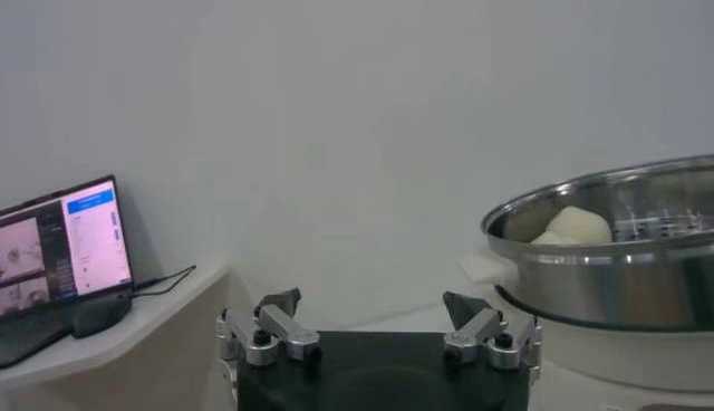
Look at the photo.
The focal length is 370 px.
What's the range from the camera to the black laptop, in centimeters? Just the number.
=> 78.2
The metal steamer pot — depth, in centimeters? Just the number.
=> 26.1
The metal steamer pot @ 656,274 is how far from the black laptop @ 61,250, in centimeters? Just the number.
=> 100.1
